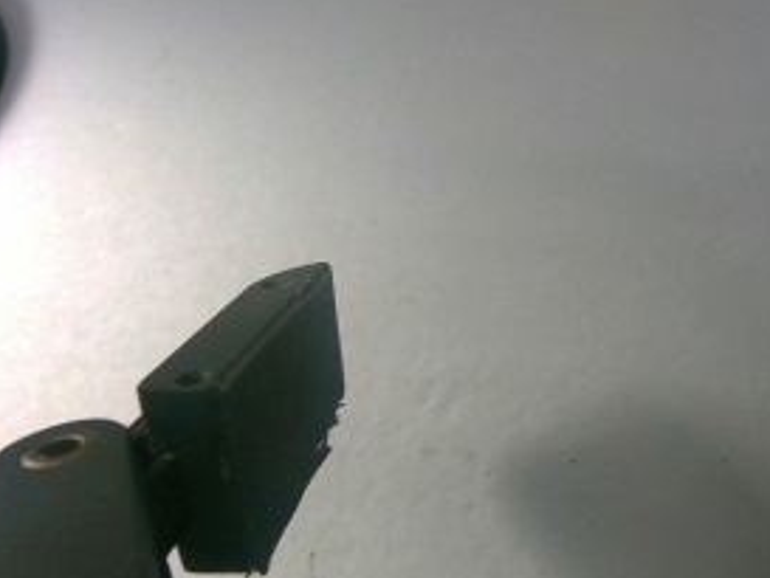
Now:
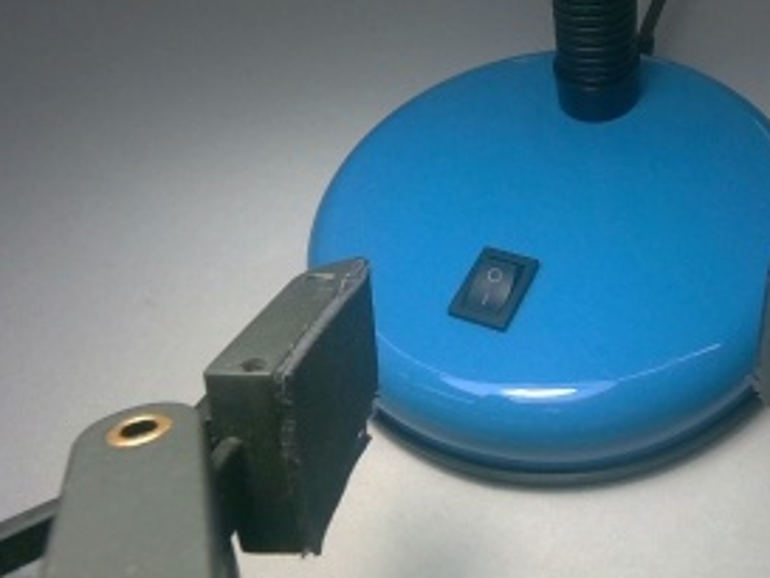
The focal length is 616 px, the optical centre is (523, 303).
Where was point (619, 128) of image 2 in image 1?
out of view
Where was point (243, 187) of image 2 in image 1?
out of view
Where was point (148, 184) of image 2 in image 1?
out of view
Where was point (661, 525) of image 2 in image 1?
out of view
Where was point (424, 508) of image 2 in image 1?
out of view
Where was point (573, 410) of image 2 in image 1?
out of view
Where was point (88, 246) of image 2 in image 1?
out of view
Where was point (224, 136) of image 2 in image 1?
out of view
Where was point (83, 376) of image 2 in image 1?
out of view
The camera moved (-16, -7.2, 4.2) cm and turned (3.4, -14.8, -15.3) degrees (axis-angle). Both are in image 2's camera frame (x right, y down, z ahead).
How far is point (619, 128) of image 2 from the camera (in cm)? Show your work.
In image 1: out of view, so can't triangulate
Depth ≈ 17.2 cm
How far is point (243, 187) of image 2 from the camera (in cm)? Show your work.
In image 1: out of view, so can't triangulate
Depth ≈ 21.7 cm
